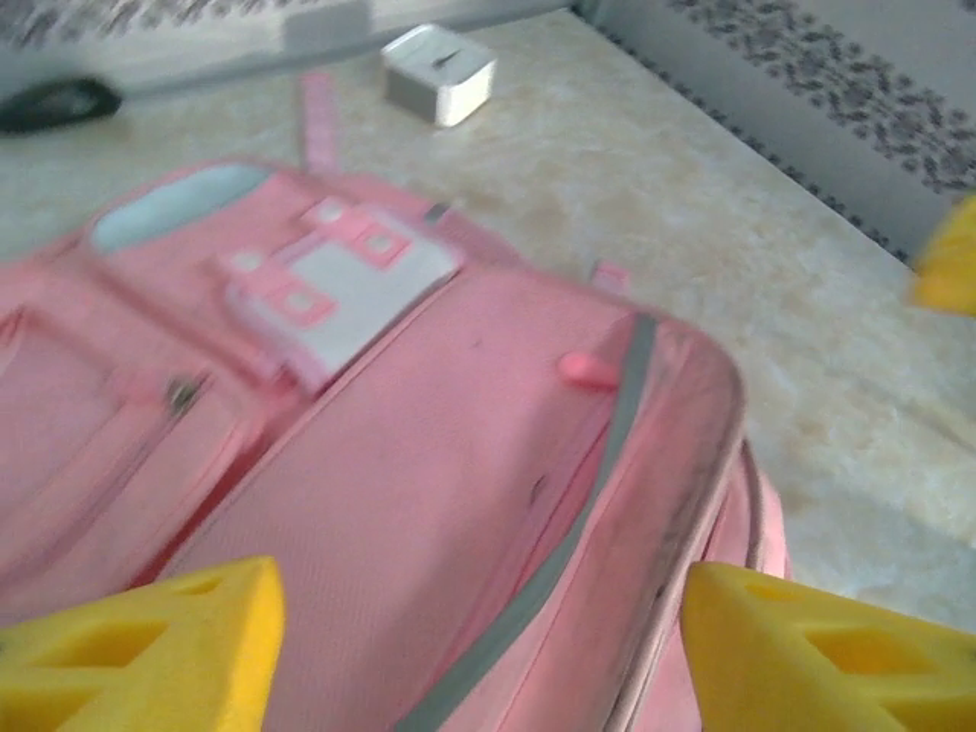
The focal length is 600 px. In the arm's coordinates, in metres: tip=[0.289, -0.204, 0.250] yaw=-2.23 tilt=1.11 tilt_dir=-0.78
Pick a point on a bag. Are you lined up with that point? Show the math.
Bag: at (397, 488)
Spot straight below the gripper: (398, 694)
Error right in the picture ≈ -0.007 m
Error up in the picture ≈ 0.064 m
Picture right, in the arm's axes = (cos(yaw), sin(yaw)) = (cos(-2.23), sin(-2.23)) = (-0.612, -0.790)
Picture up, in the arm's axes = (-sin(yaw), cos(yaw)) = (0.790, -0.612)
Move = error right × picture right + error up × picture up = -0.007 × (-0.612, -0.790) + 0.064 × (0.790, -0.612) = (0.055, -0.034) m
New position = tip + move = (0.289, -0.204) + (0.055, -0.034) = (0.344, -0.238) m
Length of the move = √(0.055² + (-0.034)²) = 0.065 m
Lined up (within 0.02 m)? 0.065 ≥ 0.02, so no
